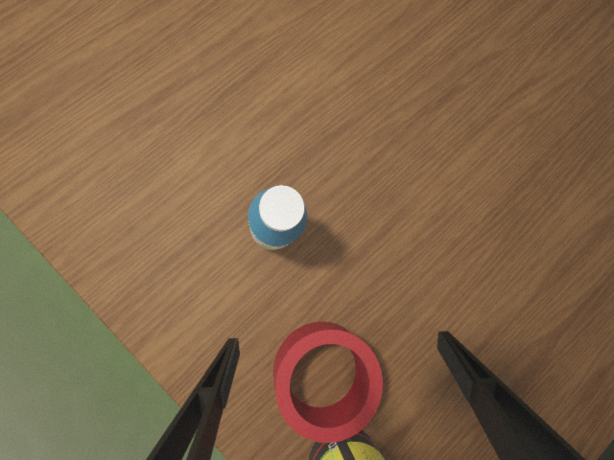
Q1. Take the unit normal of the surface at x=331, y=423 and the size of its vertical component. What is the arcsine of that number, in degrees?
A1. 1 deg

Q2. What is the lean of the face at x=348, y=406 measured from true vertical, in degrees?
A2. 0 deg

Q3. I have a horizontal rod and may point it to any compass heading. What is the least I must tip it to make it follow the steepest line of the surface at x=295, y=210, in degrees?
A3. 0 deg

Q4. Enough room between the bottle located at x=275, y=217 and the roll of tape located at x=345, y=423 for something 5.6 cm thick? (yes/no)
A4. Yes

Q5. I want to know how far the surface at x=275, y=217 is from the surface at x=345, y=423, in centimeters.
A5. 21.8 cm

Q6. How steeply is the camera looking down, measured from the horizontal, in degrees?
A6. 80 deg

